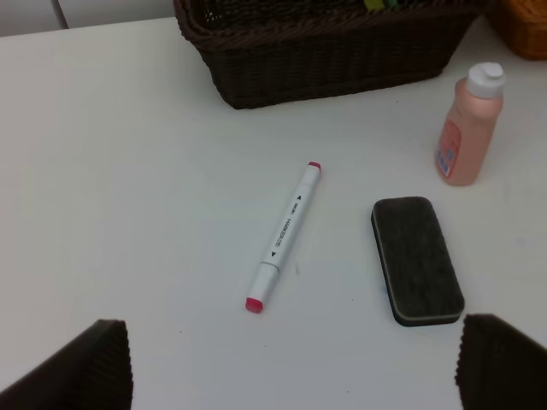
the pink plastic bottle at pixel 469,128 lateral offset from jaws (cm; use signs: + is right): 15.6
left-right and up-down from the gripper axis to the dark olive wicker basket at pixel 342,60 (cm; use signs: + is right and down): (6.2, -0.9)
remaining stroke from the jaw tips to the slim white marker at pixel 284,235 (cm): 30.2
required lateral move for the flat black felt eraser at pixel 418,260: right
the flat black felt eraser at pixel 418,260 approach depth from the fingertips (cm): 26.9
